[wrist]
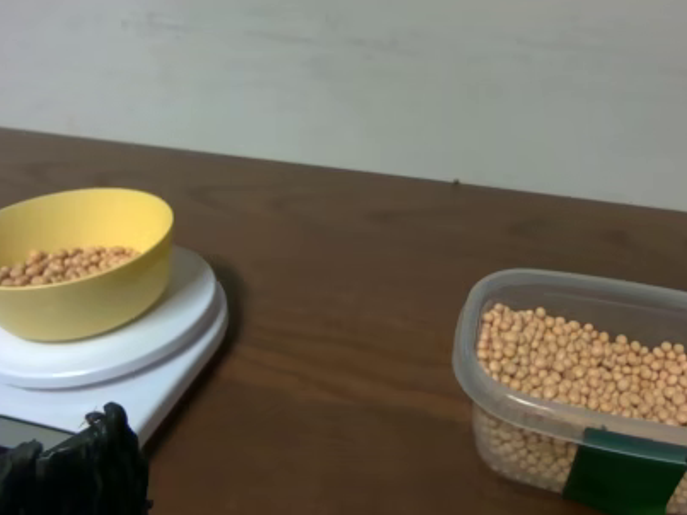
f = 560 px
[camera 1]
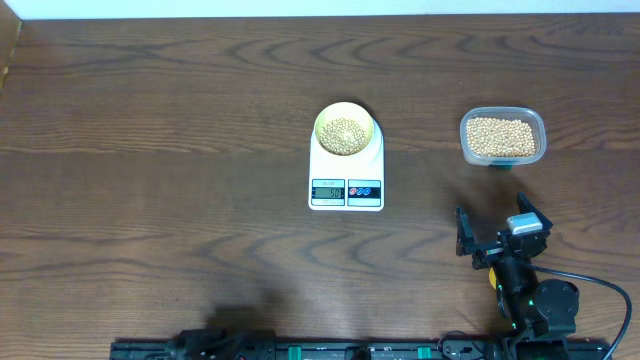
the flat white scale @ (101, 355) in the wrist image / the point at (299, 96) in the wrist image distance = 38.7 cm
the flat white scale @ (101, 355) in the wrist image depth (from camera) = 31.7 cm
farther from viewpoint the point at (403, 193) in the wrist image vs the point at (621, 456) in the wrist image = the point at (403, 193) in the wrist image
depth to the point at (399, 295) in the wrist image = 42.6 cm
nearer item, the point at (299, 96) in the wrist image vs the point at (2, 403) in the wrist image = the point at (2, 403) in the wrist image
